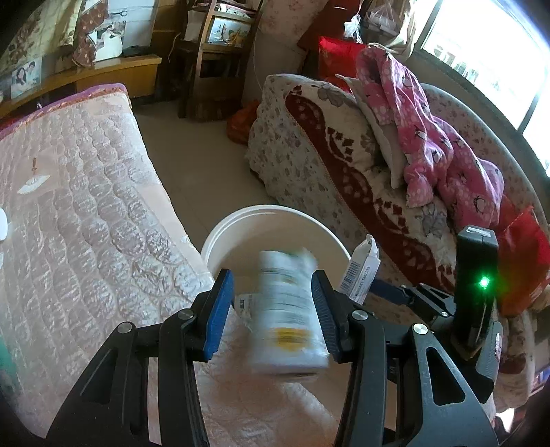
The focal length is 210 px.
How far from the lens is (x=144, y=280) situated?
15.4 cm

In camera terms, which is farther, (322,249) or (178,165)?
(178,165)

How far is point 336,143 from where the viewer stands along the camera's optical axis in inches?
22.05

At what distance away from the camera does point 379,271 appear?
22.27 inches

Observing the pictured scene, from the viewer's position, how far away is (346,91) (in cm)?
64.3

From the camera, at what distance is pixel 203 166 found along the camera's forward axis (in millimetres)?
947

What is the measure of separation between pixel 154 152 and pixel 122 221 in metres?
0.93

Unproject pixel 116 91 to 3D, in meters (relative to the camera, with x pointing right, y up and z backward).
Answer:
(-0.402, 0.342, -0.348)

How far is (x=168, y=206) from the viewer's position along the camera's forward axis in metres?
0.21

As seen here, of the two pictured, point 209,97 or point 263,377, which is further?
point 209,97

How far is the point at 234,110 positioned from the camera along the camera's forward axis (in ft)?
4.16

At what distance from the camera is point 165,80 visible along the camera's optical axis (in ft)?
3.67

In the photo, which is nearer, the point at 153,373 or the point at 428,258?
the point at 153,373

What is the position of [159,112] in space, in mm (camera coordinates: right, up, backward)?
(-765, 759, -1137)

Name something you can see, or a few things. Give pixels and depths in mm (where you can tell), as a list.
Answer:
- quilted pink bed (86, 213)
- window (488, 58)
- floral sofa (330, 165): 585 mm

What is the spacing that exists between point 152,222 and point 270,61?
145.1cm

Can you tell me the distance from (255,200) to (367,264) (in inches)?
29.80

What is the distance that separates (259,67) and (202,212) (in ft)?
3.54
